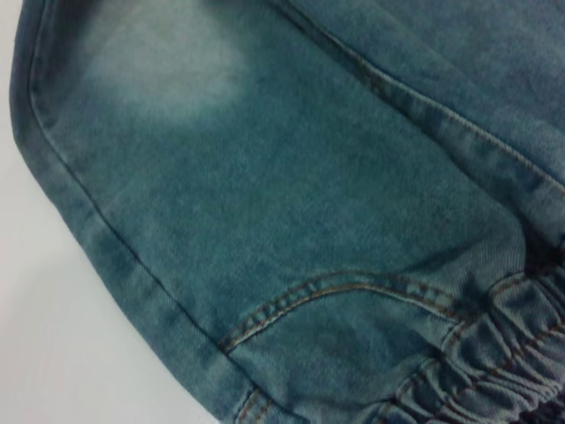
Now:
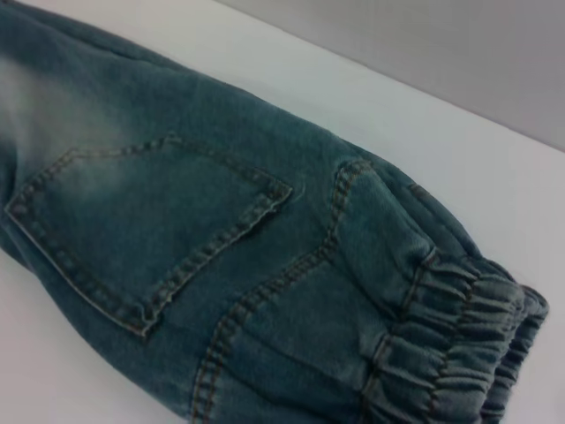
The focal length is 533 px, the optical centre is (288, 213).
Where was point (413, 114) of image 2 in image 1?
out of view
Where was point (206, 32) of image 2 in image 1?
out of view
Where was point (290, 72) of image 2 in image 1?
out of view
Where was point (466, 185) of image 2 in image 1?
out of view
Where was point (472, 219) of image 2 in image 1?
out of view
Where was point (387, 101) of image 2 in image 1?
out of view
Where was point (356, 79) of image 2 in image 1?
out of view
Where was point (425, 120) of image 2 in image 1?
out of view
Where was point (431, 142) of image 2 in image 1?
out of view
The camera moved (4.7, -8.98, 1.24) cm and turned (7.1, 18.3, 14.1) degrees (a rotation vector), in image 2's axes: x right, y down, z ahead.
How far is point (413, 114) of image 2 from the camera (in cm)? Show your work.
In image 1: out of view, so can't triangulate
Depth ≈ 35.3 cm
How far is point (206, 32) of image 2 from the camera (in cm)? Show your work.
In image 1: out of view, so can't triangulate
Depth ≈ 41.5 cm
